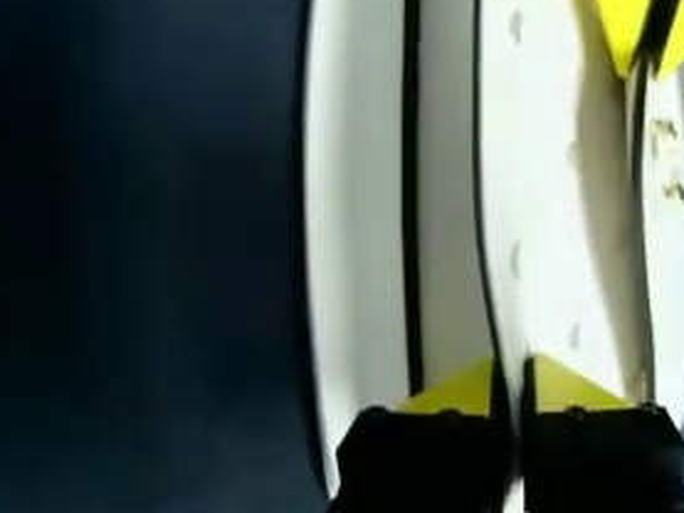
Question: What distance separates pixel <267, 403> from the camera?
Answer: In camera coordinates, pixel <267, 403> has a depth of 5.1 inches.

Question: What distance separates pixel <408, 20> from the camera?
Answer: In camera coordinates, pixel <408, 20> has a depth of 5.6 inches.

Question: What distance separates pixel <62, 220> from the camera?
Answer: In camera coordinates, pixel <62, 220> has a depth of 4.0 inches.

Question: What distance separates pixel <630, 188> from the camera?
Answer: In camera coordinates, pixel <630, 188> has a depth of 5.3 inches.

Question: What distance separates pixel <527, 55> from the camera?
Answer: In camera coordinates, pixel <527, 55> has a depth of 4.2 inches.

Question: What distance separates pixel <381, 376> from the camera?
Answer: In camera coordinates, pixel <381, 376> has a depth of 5.6 inches.

Question: distance from pixel <267, 403> to pixel <630, 188>?
Answer: The actual distance between pixel <267, 403> and pixel <630, 188> is close to 4.7 inches.

Question: Let me know the depth of pixel <302, 341>.
Answer: The z-distance from the camera to pixel <302, 341> is 5.3 inches.

